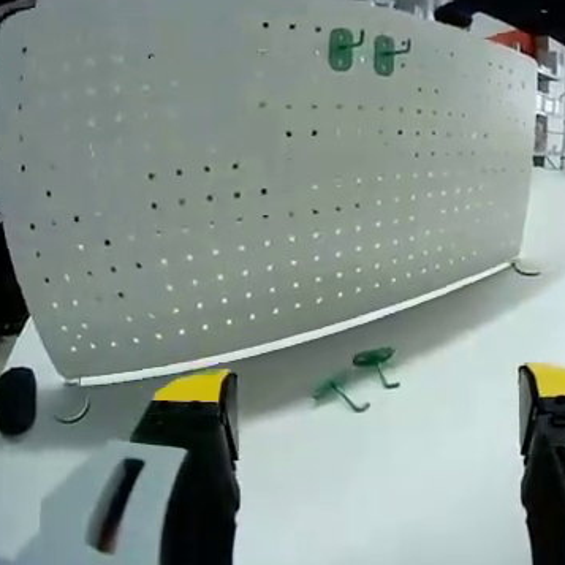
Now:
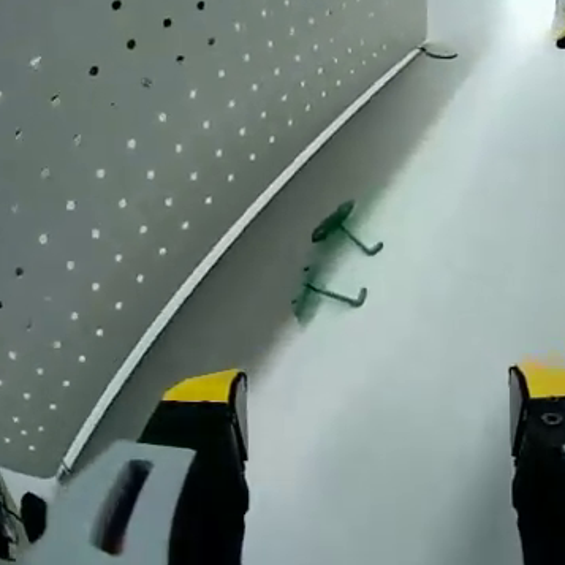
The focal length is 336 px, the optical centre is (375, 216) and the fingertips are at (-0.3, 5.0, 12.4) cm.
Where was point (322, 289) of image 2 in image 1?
[340, 391]
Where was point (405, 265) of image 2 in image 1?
[413, 401]
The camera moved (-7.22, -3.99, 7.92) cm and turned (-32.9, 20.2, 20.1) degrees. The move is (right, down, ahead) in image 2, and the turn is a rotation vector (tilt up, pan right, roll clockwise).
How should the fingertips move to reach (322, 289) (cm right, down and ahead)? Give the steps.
Same point in image 1: (340, 391)
Lens distortion: too large to triangulate
Estimated depth ≈ 22.6 cm
Right of the camera ≈ -3.7 cm
Down from the camera ≈ 5.0 cm
From the fingertips = (right, down, depth) - fingertips = (-3.7, 5.0, 22.6) - (-0.3, 5.0, 12.4) = (-3.4, 0.0, 10.2) cm
Would the fingertips close on that exact spot? no
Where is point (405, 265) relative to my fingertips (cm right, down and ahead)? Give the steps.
Same point in image 1: (413, 401)
Lens distortion: too large to triangulate
Estimated depth ≈ 24.4 cm
Right of the camera = (x - centre x) × depth / focal length = (405 - 375) × 24.4 / 336 = 2.2 cm
Down from the camera = (y - centre y) × depth / focal length = (265 - 216) × 24.4 / 336 = 3.6 cm
From the fingertips = (right, down, depth) - fingertips = (2.2, 3.6, 24.4) - (-0.3, 5.0, 12.4) = (2.5, -1.4, 12.0) cm
Would the fingertips close on that exact spot? no
